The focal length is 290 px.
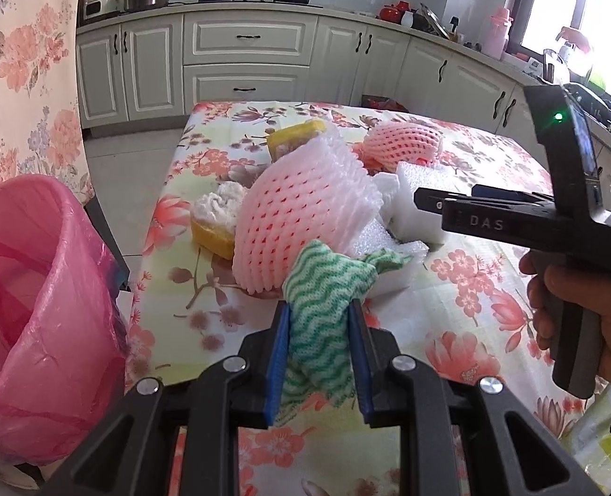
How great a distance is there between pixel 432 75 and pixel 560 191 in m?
1.526

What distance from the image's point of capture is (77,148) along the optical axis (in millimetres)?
449

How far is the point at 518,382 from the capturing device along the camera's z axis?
18.2 centimetres

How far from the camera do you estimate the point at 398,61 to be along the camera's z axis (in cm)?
145.5

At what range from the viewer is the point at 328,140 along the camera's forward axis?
15.6 centimetres

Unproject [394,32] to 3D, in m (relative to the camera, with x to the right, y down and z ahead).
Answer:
(0.511, -1.274, 1.306)

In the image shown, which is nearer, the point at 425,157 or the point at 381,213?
the point at 381,213

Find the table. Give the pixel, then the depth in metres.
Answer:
[438, 314], 0.225 metres

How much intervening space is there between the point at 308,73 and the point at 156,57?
899 mm

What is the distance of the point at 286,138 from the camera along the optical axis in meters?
0.287

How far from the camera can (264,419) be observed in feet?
0.219

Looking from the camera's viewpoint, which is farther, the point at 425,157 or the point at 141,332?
the point at 425,157

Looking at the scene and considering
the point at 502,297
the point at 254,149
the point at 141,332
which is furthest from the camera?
the point at 254,149

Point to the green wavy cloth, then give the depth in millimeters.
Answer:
[321, 305], 114 millimeters

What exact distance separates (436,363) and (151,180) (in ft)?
4.600

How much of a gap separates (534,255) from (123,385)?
1.031 feet

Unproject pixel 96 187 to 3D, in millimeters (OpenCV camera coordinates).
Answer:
(-1066, -292, 1164)

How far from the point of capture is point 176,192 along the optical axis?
0.285m

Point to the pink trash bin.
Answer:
(16,305)

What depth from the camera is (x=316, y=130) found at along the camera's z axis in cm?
28.5
